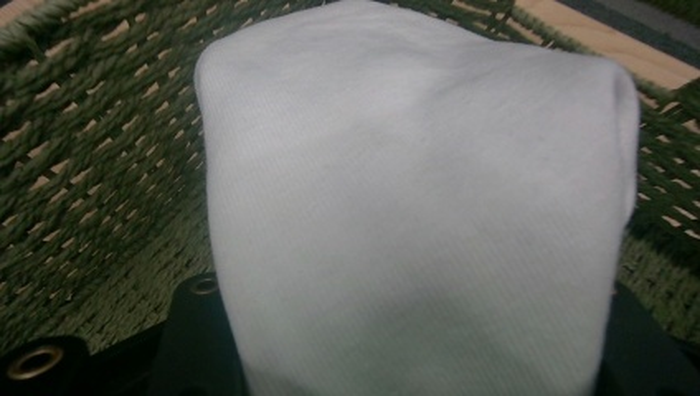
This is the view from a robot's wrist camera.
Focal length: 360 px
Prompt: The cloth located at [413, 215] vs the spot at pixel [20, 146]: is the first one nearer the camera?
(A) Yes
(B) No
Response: (A) Yes

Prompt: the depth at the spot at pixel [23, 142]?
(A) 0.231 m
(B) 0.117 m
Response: (B) 0.117 m

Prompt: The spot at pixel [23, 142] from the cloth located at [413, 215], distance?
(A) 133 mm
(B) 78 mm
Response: (A) 133 mm

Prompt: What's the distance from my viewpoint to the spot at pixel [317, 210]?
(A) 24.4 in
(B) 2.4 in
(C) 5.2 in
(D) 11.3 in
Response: (B) 2.4 in

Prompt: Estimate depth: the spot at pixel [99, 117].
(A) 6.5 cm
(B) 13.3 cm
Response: (B) 13.3 cm

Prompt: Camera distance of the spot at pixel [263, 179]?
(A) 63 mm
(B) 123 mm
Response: (A) 63 mm

